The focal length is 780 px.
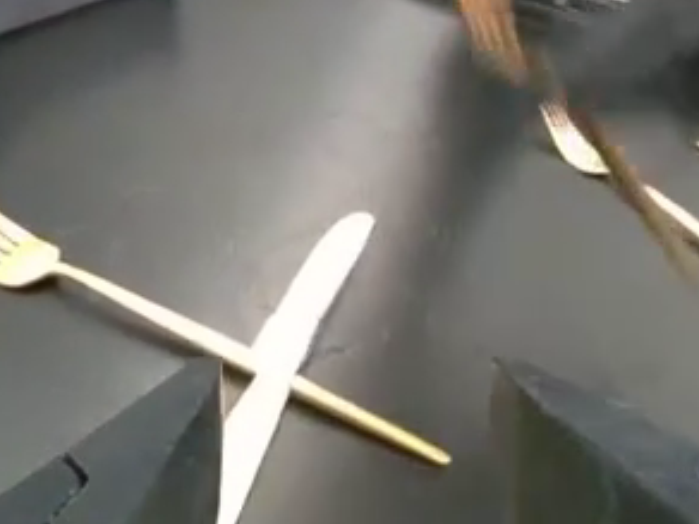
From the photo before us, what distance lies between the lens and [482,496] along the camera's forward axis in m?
0.261

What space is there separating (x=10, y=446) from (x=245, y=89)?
241 mm

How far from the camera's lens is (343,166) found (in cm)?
38.3

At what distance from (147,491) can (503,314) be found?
0.277 meters

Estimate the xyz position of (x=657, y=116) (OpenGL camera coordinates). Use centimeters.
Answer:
(19.4, 9.3, -50.9)

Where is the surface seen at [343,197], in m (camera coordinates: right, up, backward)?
(-0.004, 0.030, -0.363)

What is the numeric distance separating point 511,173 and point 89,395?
0.255m

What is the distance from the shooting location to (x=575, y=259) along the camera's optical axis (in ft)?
1.225

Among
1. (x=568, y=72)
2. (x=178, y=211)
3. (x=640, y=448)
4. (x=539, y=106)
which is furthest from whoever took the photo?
(x=539, y=106)

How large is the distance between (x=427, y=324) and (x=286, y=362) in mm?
66

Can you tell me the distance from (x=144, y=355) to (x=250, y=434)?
48mm

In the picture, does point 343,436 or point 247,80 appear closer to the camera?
point 343,436

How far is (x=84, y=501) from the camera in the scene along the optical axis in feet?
0.208

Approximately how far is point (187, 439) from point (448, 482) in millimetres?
196

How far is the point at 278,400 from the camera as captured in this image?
10.46 inches

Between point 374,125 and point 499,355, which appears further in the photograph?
point 374,125

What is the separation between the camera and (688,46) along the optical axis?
0.728ft

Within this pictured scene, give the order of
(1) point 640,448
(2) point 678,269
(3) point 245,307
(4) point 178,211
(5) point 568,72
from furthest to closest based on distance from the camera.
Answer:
(2) point 678,269
(4) point 178,211
(3) point 245,307
(5) point 568,72
(1) point 640,448

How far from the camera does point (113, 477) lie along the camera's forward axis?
0.068 metres

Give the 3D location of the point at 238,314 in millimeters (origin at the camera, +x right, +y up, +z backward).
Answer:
(-43, -20, -292)

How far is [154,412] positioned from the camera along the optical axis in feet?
0.275

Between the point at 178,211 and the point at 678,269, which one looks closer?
the point at 178,211

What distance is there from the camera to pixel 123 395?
25.2 centimetres
